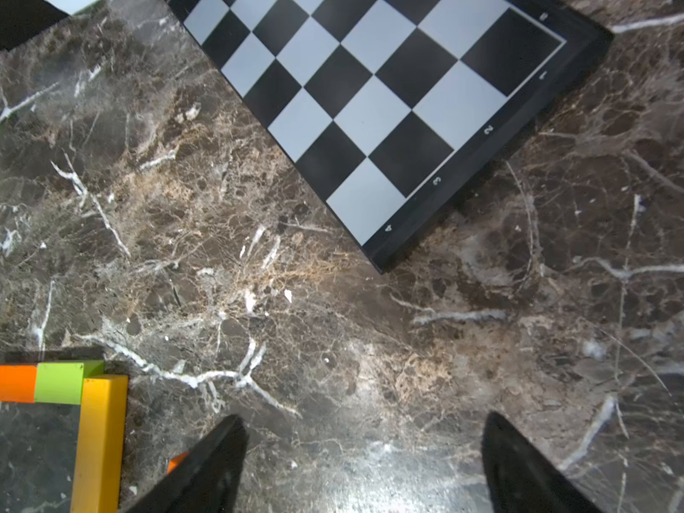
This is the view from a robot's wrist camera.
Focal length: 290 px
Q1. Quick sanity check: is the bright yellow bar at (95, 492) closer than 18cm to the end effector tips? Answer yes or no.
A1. No

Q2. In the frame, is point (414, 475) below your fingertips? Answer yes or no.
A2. Yes

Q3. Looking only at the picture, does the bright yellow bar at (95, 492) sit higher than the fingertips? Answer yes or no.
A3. No

